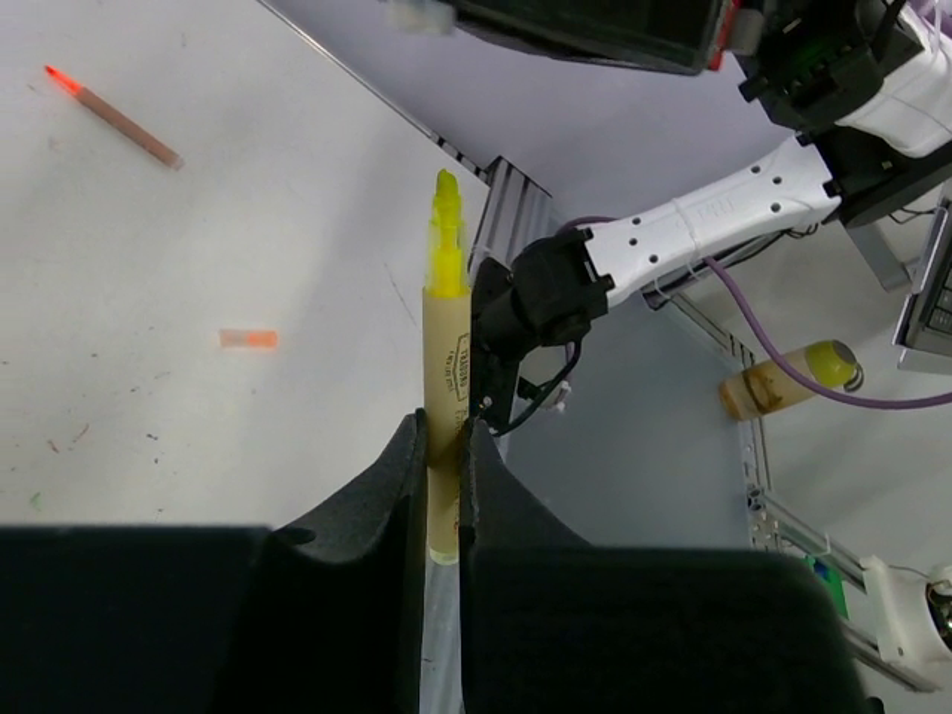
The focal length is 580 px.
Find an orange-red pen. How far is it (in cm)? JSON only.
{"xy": [94, 103], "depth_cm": 43.2}
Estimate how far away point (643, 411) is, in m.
0.733
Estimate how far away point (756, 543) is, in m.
0.762
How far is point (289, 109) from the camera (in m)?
0.565
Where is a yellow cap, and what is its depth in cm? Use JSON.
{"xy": [448, 229], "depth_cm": 12.2}
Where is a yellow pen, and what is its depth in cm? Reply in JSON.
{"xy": [448, 305], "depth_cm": 12.6}
